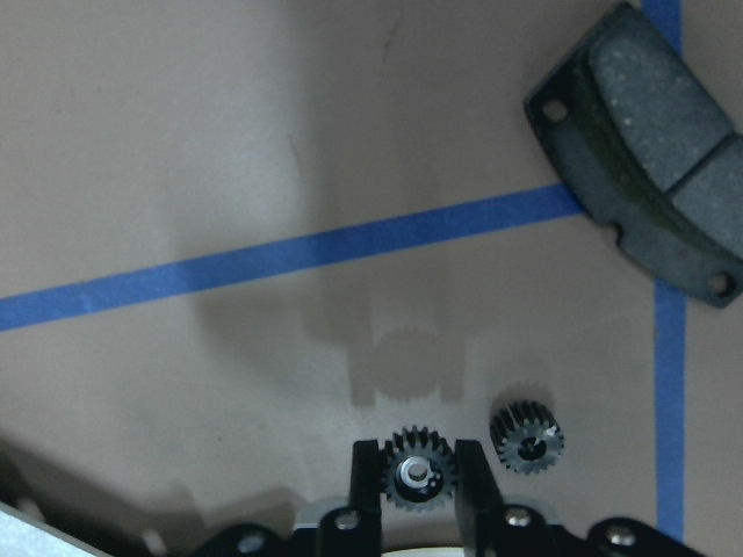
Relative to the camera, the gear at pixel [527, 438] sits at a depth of 17 cm.
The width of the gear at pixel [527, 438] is 2 cm.
